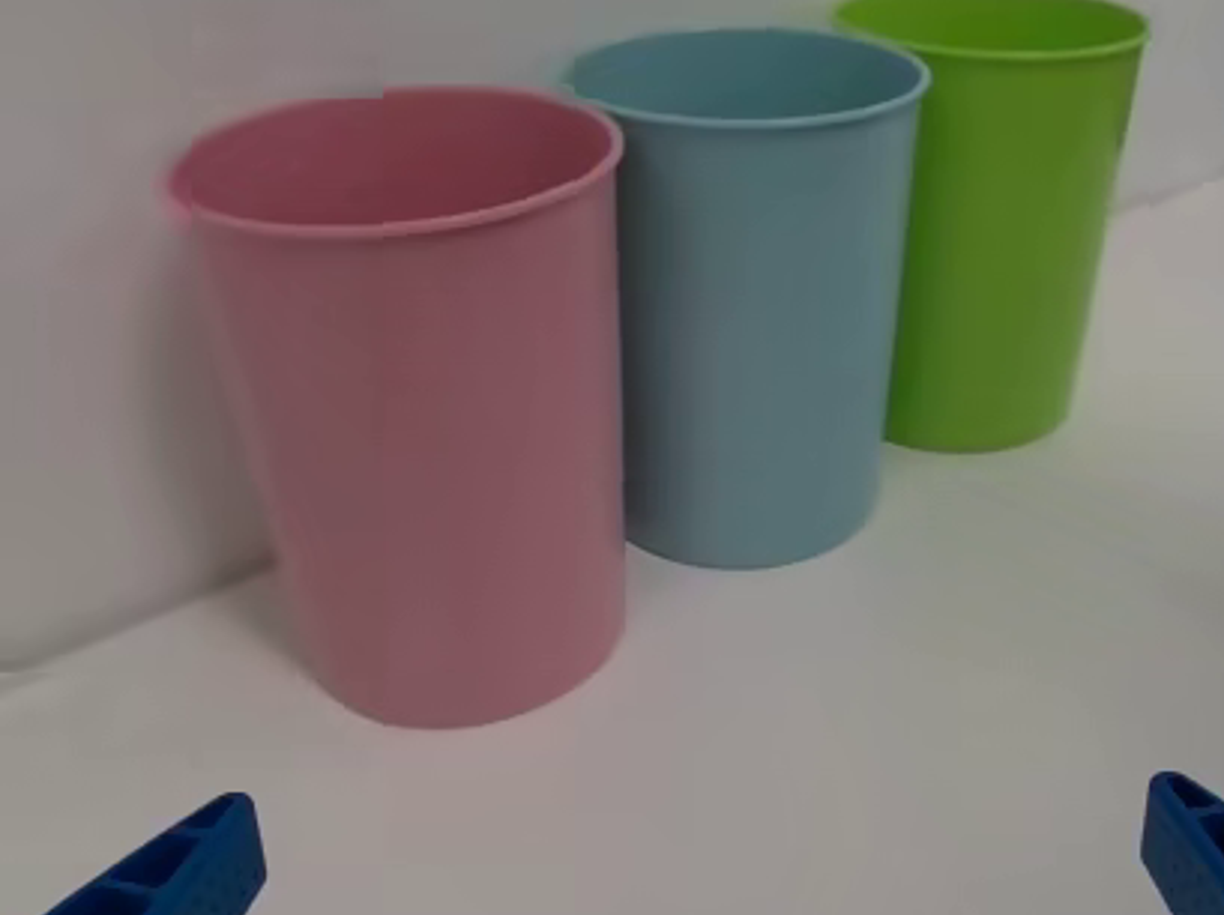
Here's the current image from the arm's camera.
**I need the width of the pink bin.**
~14.7 centimetres

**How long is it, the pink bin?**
~26.7 centimetres

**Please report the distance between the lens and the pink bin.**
~40.7 centimetres

